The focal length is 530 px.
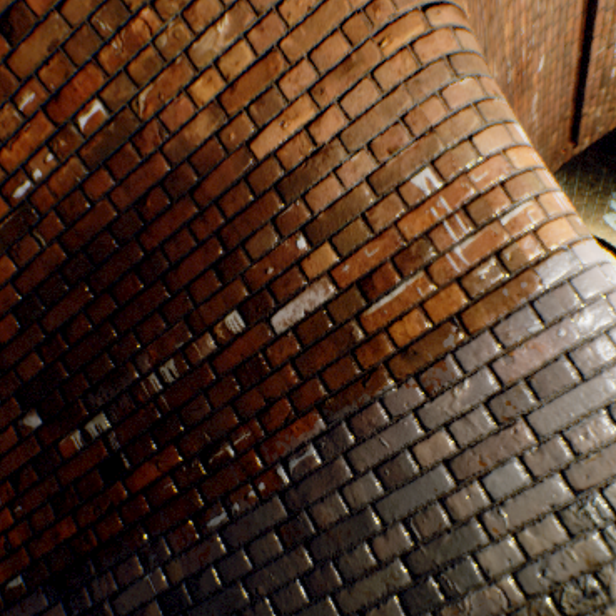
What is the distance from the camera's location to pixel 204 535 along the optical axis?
1846 millimetres

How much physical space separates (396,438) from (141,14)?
1.69 meters

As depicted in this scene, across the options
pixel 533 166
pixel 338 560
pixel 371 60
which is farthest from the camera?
pixel 371 60

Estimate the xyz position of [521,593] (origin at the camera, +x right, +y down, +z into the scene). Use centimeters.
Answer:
(62, 83, 142)

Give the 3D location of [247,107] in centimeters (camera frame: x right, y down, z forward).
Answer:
(-21, -68, 201)

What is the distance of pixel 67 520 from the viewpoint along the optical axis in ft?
6.81

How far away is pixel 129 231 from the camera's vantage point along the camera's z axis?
2.13 metres

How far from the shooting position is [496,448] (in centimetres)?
155

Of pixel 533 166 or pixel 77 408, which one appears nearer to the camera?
pixel 533 166

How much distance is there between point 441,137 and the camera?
1.80 m

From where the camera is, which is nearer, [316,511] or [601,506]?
[601,506]

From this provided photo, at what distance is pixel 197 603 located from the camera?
1.80 meters

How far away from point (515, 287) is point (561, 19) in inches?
165

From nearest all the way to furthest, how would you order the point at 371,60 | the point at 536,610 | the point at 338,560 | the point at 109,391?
the point at 536,610
the point at 338,560
the point at 371,60
the point at 109,391

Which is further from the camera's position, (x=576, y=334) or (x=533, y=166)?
(x=533, y=166)

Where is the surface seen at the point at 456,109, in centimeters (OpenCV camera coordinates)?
(48, -62, 181)

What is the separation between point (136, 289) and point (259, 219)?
560 mm

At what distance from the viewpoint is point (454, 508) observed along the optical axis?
155cm

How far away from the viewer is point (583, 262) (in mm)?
1606

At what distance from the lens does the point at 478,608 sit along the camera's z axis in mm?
1456

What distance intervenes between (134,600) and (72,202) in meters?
1.53

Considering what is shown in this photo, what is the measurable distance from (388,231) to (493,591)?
3.85ft

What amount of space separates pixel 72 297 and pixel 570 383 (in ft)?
6.05
